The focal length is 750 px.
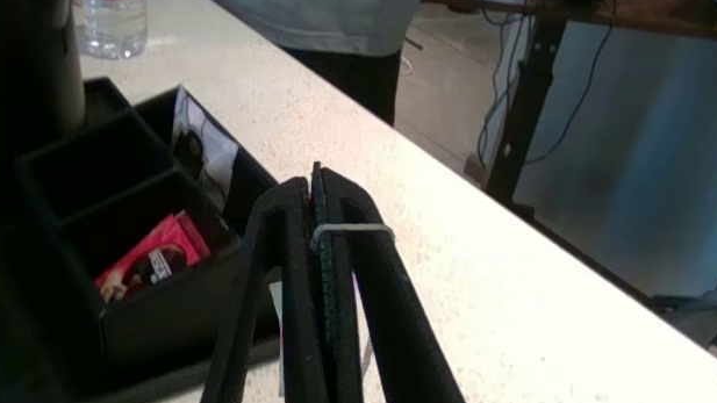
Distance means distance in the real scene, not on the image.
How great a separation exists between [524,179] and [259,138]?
144.3 centimetres

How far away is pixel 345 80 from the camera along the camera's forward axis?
1.022 m

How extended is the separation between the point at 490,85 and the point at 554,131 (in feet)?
2.607

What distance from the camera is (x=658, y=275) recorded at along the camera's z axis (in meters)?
1.791

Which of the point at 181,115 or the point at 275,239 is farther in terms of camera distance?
the point at 181,115

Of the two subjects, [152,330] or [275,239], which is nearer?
[275,239]

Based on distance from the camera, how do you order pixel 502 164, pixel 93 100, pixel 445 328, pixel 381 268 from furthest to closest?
pixel 502 164 > pixel 93 100 > pixel 445 328 > pixel 381 268

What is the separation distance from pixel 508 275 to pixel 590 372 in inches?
3.65

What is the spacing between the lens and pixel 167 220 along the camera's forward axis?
0.445 meters

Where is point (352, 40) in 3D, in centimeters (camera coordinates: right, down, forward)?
(-1.0, -20.7, 98.4)

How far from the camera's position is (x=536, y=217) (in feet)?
6.572

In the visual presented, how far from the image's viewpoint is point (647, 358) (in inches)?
19.30

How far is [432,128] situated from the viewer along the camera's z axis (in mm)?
2415

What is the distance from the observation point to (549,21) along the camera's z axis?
4.689 feet

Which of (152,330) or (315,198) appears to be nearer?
(315,198)

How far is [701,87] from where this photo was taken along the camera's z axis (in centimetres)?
161.1

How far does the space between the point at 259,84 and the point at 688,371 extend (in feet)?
1.457

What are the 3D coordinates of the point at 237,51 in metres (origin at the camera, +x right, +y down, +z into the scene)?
(-0.128, -0.158, 0.792)

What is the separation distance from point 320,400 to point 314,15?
2.978 feet

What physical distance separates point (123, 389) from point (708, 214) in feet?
4.984

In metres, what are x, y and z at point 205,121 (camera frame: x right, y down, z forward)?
(-0.096, -0.050, 0.467)

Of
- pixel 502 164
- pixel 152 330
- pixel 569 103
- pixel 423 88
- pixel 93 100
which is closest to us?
pixel 152 330

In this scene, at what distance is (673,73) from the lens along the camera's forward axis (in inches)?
64.79
